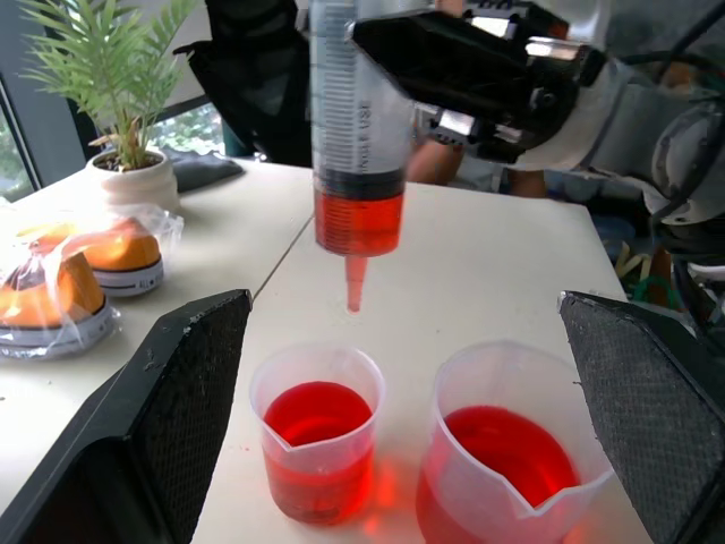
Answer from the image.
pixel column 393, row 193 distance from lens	7in.
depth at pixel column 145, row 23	17in.
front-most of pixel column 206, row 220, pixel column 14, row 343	Pixel column 14, row 343.
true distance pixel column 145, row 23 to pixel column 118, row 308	11in.
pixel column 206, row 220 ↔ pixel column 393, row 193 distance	18in.
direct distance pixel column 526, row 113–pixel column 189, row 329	6in.
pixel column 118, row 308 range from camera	16in.
